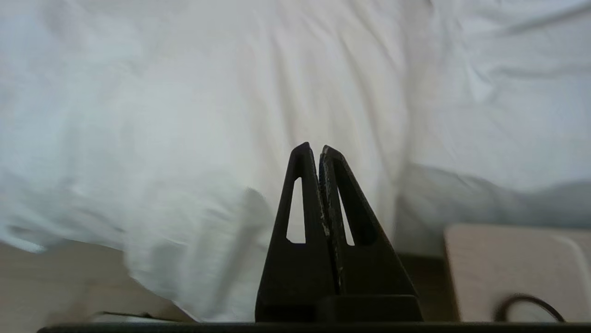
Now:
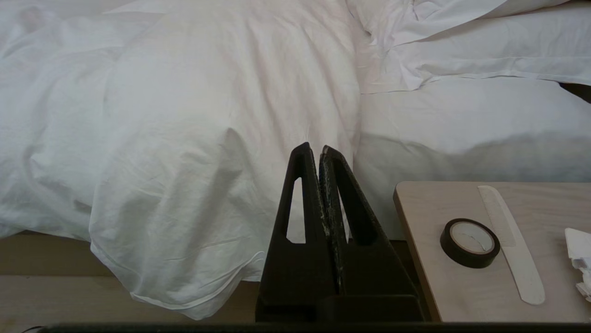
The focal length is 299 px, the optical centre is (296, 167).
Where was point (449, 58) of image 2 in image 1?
[537, 58]
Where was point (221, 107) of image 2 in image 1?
[241, 161]
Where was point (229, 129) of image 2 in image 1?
[250, 189]
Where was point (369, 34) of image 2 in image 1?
[430, 5]
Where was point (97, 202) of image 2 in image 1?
[130, 242]
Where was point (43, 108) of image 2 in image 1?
[73, 139]
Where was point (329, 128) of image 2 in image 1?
[368, 174]
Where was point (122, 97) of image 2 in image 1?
[141, 136]
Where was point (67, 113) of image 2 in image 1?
[94, 145]
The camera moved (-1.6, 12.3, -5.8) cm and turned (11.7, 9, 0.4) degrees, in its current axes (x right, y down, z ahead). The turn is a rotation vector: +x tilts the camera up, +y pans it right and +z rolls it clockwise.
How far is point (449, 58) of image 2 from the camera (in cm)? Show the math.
In image 1: (537, 58)
Lens distortion: small
Without the rotation = (537, 58) rotated by (-11.7, -9, -0.4) degrees = (458, 129)
Shift in y = 129 − 58 = 71 px
Pixels from centre = 129 − 167 = -38 px
Depth = (focal length × move down − pixels from centre × move ahead) ÷ shift = (299 × 12.3 − (-38) × (-5.8)) ÷ 71 = (3677.7 − 220.4) ÷ 71 = 3457.3 ÷ 71 = 48.7 cm
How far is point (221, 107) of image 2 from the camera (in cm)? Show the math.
In image 1: (241, 161)
Lens distortion: small
Without the rotation = (241, 161) rotated by (-11.7, -9, -0.4) degrees = (189, 224)
Shift in y = 224 − 107 = 117 px
Pixels from centre = 224 − 167 = 57 px
Depth = (focal length × move down − pixels from centre × move ahead) ÷ shift = (299 × 12.3 − 57 × (-5.8)) ÷ 117 = (3677.7 − (-330.6)) ÷ 117 = 4008.3 ÷ 117 = 34.3 cm
